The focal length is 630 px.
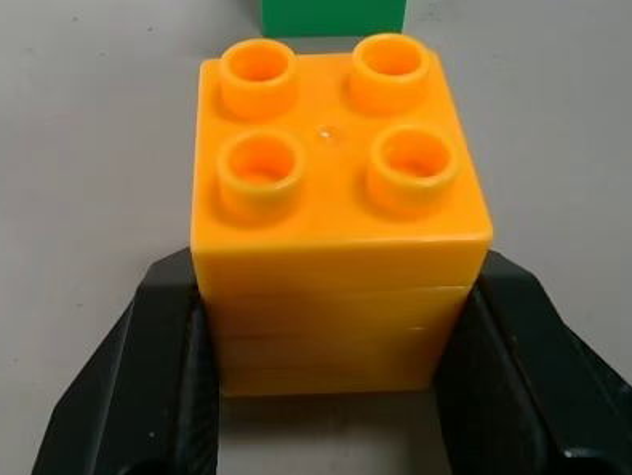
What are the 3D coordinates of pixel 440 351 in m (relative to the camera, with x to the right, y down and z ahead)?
(0.017, 0.016, 0.088)

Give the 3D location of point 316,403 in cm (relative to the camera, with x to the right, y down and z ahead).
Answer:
(0.0, 2.3, 8.7)

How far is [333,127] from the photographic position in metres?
0.08

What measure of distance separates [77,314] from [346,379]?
1.77 inches

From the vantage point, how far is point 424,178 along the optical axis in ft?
0.23

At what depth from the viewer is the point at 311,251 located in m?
0.07

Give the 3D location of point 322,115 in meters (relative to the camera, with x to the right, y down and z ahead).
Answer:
(0.001, -0.016, 0.081)

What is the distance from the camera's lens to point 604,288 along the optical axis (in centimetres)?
10.2

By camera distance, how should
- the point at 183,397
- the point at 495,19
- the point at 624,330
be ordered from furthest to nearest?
the point at 495,19
the point at 624,330
the point at 183,397

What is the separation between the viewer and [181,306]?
74 millimetres

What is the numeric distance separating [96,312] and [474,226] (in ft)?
0.20

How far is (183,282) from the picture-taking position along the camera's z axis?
79 mm

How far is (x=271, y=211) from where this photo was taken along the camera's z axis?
0.07 meters

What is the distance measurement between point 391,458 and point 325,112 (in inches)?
1.83

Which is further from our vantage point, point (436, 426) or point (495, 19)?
point (495, 19)

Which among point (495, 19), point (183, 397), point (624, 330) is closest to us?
point (183, 397)

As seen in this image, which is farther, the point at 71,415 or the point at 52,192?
the point at 52,192

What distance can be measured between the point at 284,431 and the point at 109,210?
53mm

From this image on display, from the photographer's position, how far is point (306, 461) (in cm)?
8.6

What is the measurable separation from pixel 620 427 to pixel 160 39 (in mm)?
123

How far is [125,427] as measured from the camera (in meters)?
0.06

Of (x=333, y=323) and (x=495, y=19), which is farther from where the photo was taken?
(x=495, y=19)
